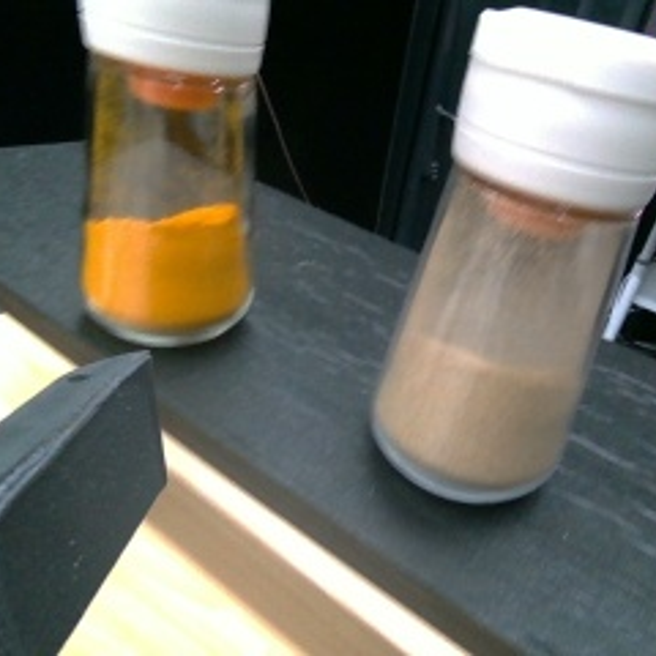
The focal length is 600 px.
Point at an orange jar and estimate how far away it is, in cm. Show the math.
Pixel: (170, 170)
Endpoints: (88, 173), (252, 173)
Apparent span = 252 - 88 = 164 px
Actual span ≈ 5.0 cm
Depth = focal length · actual span / apparent span = 600 · 5.0 / 164 = 18.3 cm
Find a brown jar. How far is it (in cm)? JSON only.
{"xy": [523, 258], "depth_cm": 14.2}
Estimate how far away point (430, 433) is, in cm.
16.2
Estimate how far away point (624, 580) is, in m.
0.156
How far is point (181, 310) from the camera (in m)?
0.197
